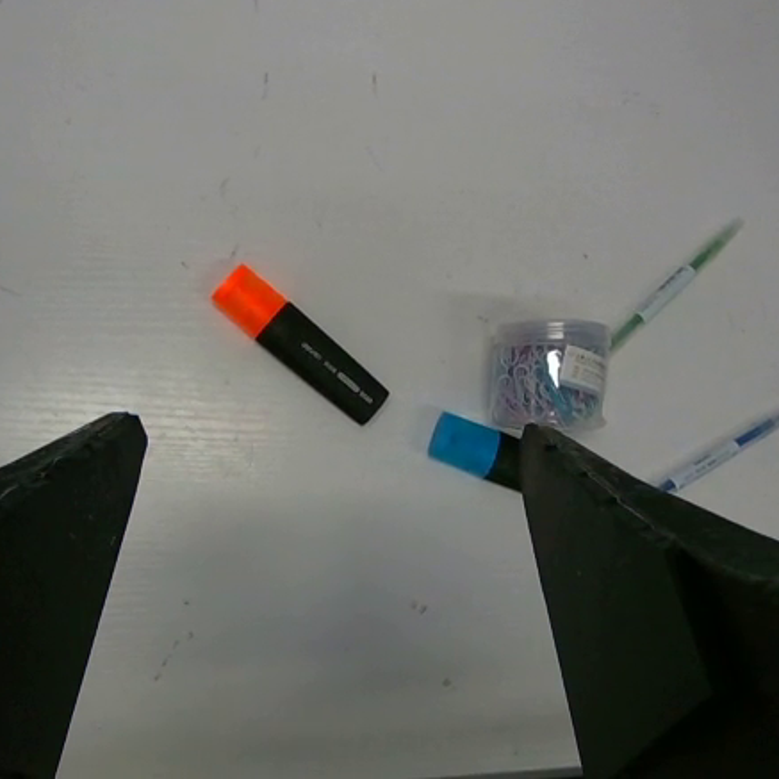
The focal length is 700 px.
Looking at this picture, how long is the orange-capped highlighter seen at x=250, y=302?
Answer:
~10.3 cm.
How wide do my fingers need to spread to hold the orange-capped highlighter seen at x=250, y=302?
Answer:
~2.5 cm.
